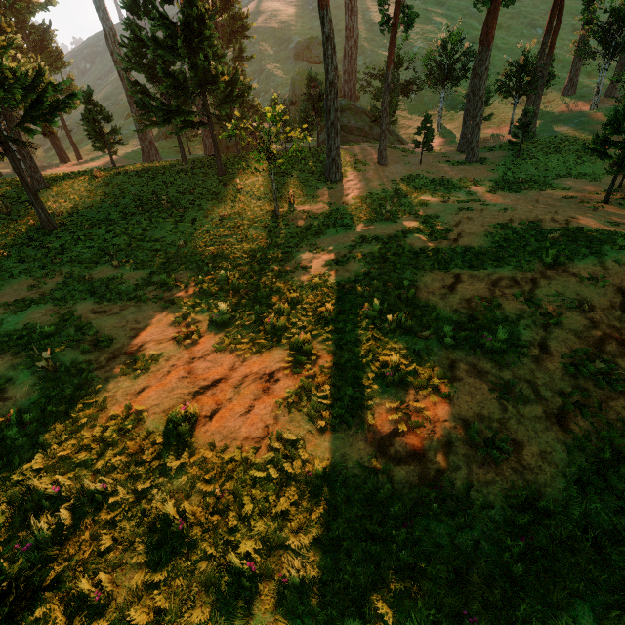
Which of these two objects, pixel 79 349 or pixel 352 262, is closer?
pixel 79 349

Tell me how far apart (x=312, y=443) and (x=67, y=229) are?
1898 centimetres

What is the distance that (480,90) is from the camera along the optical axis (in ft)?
78.8

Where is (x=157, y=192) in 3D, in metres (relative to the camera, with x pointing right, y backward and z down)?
(-10.42, -21.03, -8.05)

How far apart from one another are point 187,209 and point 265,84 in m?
44.4

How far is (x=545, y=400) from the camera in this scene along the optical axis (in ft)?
20.8

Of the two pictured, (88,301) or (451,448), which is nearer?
(451,448)

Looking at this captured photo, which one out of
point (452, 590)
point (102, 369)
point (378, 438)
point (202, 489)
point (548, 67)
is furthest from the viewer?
point (548, 67)

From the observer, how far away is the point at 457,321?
326 inches

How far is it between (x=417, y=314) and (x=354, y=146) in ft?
82.4

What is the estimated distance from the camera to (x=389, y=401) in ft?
21.3

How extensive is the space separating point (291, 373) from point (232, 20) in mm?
40906

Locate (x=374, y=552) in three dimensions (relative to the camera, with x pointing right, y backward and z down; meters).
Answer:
(0.85, -4.30, 3.30)

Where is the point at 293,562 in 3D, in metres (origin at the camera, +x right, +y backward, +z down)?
(-0.26, -4.29, 3.42)

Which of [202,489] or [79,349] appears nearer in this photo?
[202,489]

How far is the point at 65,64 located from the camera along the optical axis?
40.4m

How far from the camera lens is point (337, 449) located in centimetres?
567

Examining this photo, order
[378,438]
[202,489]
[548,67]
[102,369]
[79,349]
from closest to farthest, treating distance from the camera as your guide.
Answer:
1. [202,489]
2. [378,438]
3. [102,369]
4. [79,349]
5. [548,67]

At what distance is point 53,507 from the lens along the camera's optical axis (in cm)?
520

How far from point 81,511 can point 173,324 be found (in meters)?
5.51

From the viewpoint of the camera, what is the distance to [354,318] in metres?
8.91

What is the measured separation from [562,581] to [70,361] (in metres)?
11.0

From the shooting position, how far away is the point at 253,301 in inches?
412
